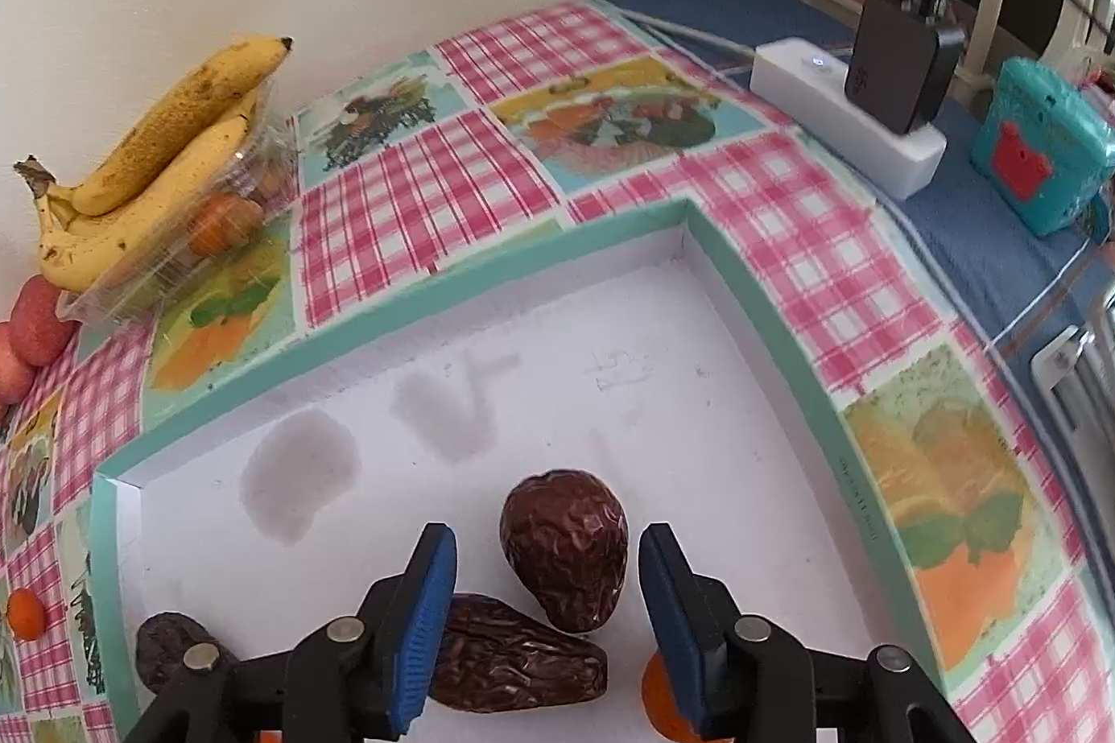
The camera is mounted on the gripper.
If an outpainting tool extended the scene outward past the dark wrinkled date at x=561, y=519, away from the power strip at x=798, y=76, which border would grow, right or left?

Left.

Which piece, right or left, would the dark wrinkled date at x=561, y=519 land in if the picture were sliced top to bottom at a point between the dark wrinkled date at x=561, y=519 and the power strip at x=798, y=76?

Left.

If a depth map placed the power strip at x=798, y=76 at the distance where the dark wrinkled date at x=561, y=519 really is, would the mapped distance for the power strip at x=798, y=76 be too high or too low?

Too low.

Were both items moved onto the same ray from the camera without changing their distances, which would be the occluded one, the dark wrinkled date at x=561, y=519 or the power strip at x=798, y=76?

The power strip.

